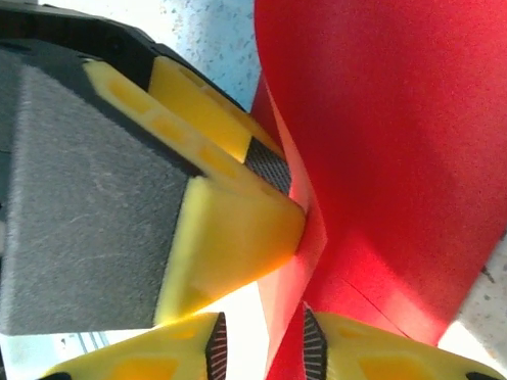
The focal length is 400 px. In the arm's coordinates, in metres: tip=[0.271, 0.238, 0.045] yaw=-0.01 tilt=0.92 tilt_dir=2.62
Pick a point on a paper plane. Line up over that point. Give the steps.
Paper plane: at (412, 107)
Where the gripper would land: (363, 293)
Offset right in the image ≈ 0.015 m
Offset up in the image ≈ 0.053 m
Image right, in the arm's axes = (cos(yaw), sin(yaw)) = (cos(-0.01), sin(-0.01)) = (1.000, -0.010)
Image up, in the arm's axes = (-sin(yaw), cos(yaw)) = (0.010, 1.000)
Move = offset right · image right + offset up · image up = 0.015 · (1.000, -0.010) + 0.053 · (0.010, 1.000) = (0.016, 0.053) m
Goal = tip + move = (0.271, 0.238) + (0.016, 0.053) = (0.287, 0.291) m
Length of the move = √(0.016² + 0.053²) = 0.055 m
Lined up to begin with (within 0.02 m)? 0.055 ≥ 0.02, so no
